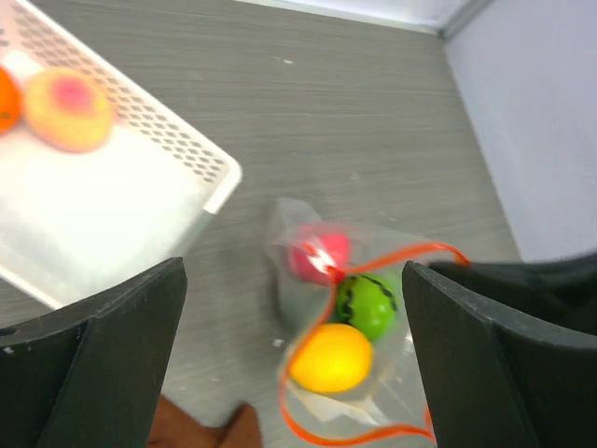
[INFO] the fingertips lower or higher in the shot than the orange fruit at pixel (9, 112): lower
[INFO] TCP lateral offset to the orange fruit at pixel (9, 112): left by 0.277m
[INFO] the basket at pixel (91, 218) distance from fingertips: 0.325m
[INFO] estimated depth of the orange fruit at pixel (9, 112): 0.348m
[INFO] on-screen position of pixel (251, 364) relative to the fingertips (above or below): below
